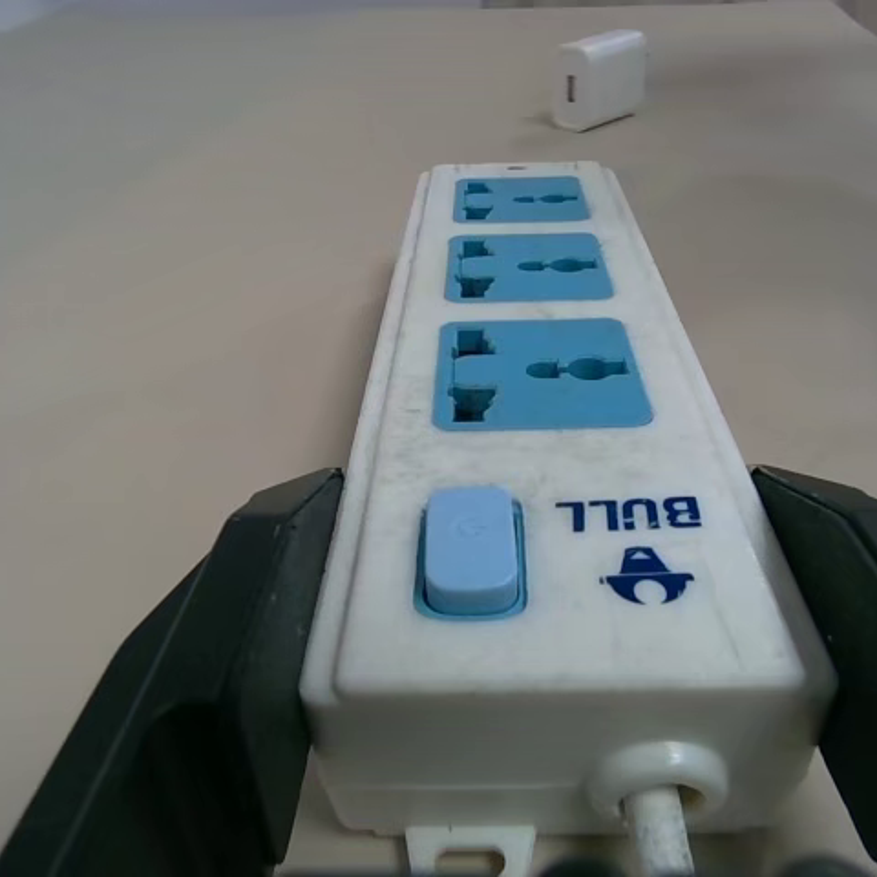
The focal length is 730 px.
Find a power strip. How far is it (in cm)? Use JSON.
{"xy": [561, 631], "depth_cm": 7.9}
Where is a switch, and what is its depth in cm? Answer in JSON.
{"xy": [472, 576], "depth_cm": 8.0}
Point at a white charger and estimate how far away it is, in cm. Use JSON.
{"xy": [598, 90], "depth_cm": 31.5}
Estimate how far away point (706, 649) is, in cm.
7.6
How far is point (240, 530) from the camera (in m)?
0.078
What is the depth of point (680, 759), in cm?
7.7
